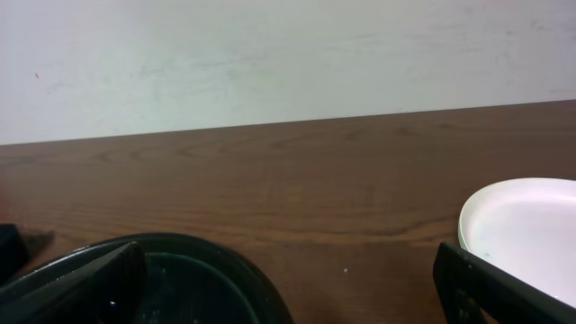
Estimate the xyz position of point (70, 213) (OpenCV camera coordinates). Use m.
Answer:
(-0.333, 0.082, 0.448)

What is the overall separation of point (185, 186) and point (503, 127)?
535 mm

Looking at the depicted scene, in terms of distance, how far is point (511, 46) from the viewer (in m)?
0.498

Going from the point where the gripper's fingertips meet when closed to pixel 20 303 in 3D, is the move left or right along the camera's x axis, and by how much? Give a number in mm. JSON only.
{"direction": "left", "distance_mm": 54}

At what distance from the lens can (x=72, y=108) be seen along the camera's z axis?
2.277 ft

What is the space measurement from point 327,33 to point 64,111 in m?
0.646

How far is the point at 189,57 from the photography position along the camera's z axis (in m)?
0.583

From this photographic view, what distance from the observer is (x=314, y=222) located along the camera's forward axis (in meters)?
0.355

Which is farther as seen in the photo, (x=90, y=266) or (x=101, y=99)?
(x=101, y=99)

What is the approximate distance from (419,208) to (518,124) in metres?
0.290

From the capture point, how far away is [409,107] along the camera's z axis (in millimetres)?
572

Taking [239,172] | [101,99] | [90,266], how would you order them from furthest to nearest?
[101,99]
[239,172]
[90,266]

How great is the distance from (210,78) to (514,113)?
0.577m

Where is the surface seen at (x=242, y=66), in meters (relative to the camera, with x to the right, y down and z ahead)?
(-0.084, -0.187, 0.575)

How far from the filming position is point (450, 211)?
1.107 ft

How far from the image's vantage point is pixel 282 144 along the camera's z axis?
0.547m

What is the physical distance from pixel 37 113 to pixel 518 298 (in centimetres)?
95.0

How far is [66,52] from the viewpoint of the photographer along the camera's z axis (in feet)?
2.042

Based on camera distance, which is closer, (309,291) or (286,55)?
(309,291)

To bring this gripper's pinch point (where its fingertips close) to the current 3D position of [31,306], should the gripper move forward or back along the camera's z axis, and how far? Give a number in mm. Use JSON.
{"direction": "back", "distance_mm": 37}

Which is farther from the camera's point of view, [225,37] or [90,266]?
[225,37]

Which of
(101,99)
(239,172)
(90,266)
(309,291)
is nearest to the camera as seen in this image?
(90,266)

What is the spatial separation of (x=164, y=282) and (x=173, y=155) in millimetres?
319

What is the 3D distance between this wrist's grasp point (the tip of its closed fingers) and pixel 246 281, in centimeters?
21.5

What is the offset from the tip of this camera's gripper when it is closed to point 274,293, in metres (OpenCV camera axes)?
(-0.010, 0.092, 0.183)

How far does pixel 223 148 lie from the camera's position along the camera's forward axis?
0.567 metres

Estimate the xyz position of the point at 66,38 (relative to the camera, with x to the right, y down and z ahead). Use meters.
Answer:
(-0.459, -0.257, 0.606)
